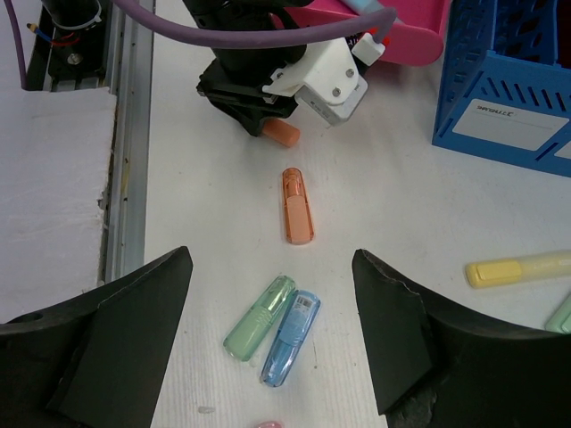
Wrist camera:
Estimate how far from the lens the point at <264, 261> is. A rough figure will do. 0.34 metres.
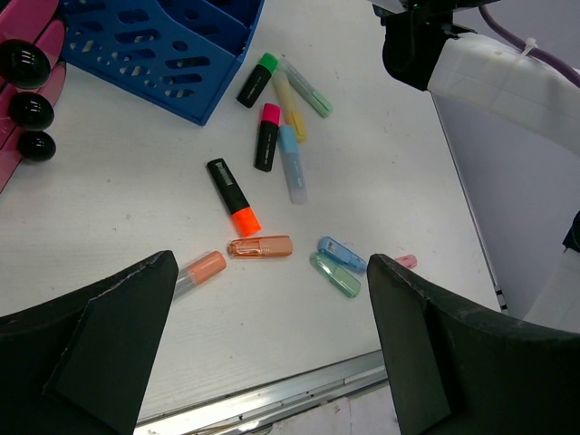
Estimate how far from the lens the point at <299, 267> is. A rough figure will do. 0.48 metres.
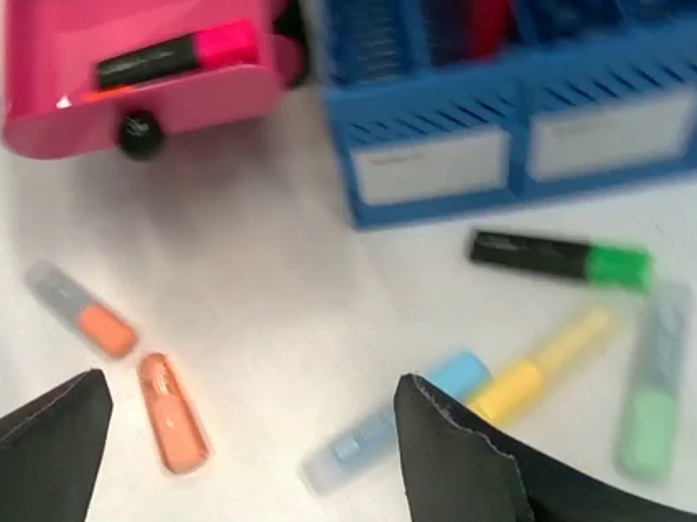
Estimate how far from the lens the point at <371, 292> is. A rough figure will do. 0.43 metres.
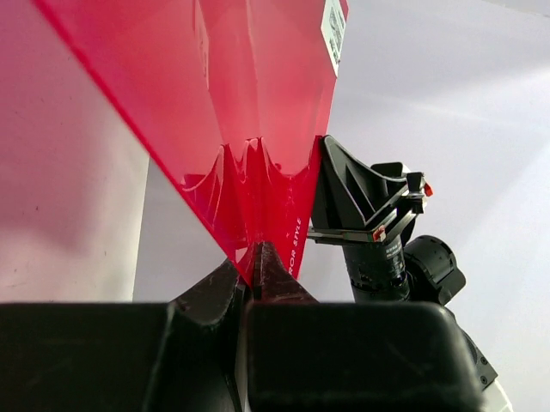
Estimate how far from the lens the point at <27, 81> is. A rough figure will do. 0.13 metres.
